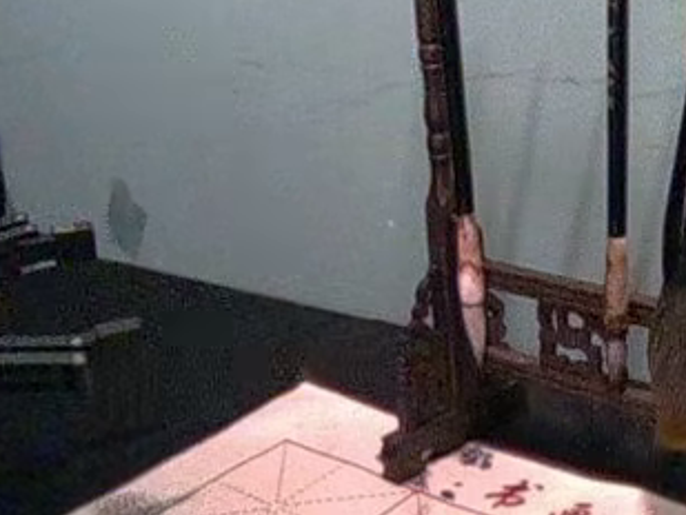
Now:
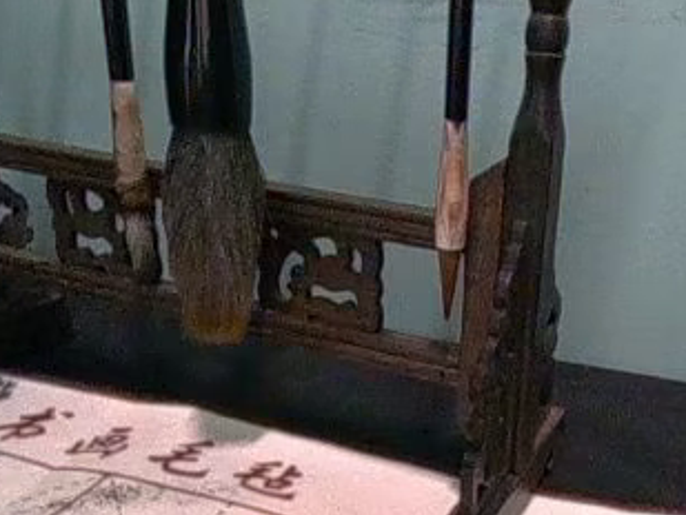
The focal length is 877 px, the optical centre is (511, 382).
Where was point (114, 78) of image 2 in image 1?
[612, 235]
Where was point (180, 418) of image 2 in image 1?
[630, 498]
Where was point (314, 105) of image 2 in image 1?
out of view
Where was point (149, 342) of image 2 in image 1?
[590, 420]
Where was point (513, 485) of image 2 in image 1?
out of view
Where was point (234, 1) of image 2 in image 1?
out of view
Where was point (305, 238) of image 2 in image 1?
out of view
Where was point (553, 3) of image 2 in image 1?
out of view
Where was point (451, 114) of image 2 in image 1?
out of view
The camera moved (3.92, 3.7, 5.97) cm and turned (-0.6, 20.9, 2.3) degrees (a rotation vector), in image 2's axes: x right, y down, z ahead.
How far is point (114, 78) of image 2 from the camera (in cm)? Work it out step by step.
In image 1: (612, 235)
Lens distortion: small
Without the rotation = (612, 235) rotated by (0.6, -20.9, -2.3) degrees = (280, 224)
Parallax in x = 280 - 114 = 166 px
Pixels from centre = 280 - 511 = -231 px
Depth = (focal length * move right - pixels from centre * move ahead) / parallax = (877 * 3.92 - (-231) * 5.97) / 166 = (3437.84 - (-1379.07)) / 166 = 4816.91 / 166 = 29.0 cm
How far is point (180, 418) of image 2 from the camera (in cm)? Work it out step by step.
In image 1: (630, 498)
Lens distortion: small
Without the rotation = (630, 498) rotated by (0.6, -20.9, -2.3) degrees = (310, 492)
Parallax in x = 310 - 180 = 130 px
Pixels from centre = 310 - 511 = -201 px
Depth = (focal length * move right - pixels from centre * move ahead) / parallax = (877 * 3.92 - (-201) * 5.97) / 130 = (3437.84 - (-1199.97)) / 130 = 4637.81 / 130 = 35.7 cm
